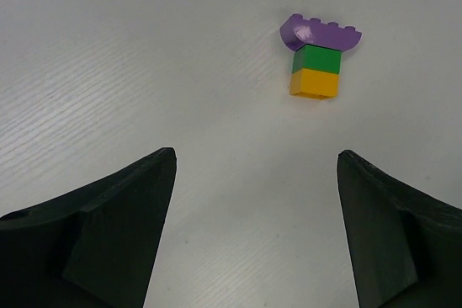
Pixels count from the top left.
**If the image is covered over from the bottom upward, is the curved purple brick at (300,31) hidden before the orange-yellow brick at (309,83)?
1. yes
2. no**
2

**A hand reaching in from which edge of the photo is more likely to knock the green brick at (322,59), left or right?
1. right
2. left**
1

**Ignoring the half of the frame that the green brick at (322,59) is in, which half remains to look at, left or right?
1. right
2. left**
2

